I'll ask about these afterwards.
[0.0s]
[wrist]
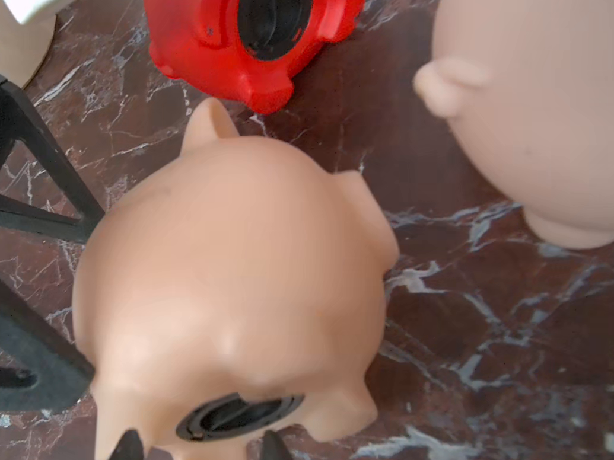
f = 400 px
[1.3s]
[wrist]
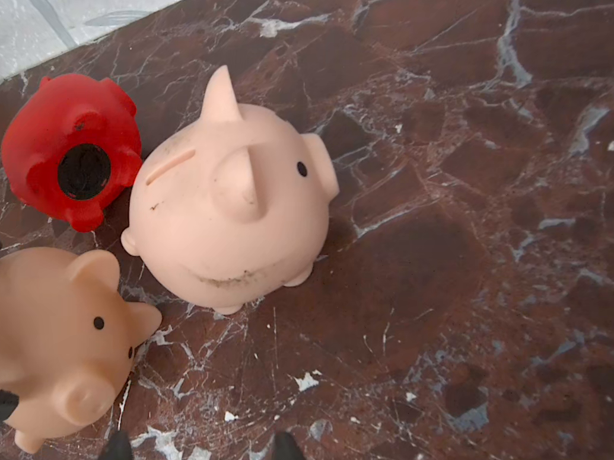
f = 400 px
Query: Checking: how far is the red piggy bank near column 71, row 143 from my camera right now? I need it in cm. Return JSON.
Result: {"estimate_cm": 26}
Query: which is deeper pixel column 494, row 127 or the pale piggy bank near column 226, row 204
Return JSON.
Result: {"estimate": "pixel column 494, row 127"}
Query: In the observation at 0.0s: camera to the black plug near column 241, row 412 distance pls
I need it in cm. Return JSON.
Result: {"estimate_cm": 12}
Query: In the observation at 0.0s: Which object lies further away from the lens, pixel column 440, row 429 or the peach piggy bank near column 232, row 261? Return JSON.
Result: {"estimate": "pixel column 440, row 429"}
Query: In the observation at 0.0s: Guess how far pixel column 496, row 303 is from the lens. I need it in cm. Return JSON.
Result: {"estimate_cm": 18}
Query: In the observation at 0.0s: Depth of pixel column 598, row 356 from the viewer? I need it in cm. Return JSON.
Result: {"estimate_cm": 16}
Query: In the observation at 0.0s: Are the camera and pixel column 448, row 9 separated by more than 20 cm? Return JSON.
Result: {"estimate": false}
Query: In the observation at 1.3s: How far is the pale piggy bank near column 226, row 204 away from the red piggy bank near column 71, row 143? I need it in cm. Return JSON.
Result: {"estimate_cm": 17}
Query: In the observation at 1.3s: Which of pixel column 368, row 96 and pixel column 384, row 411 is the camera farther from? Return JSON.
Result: {"estimate": "pixel column 368, row 96"}
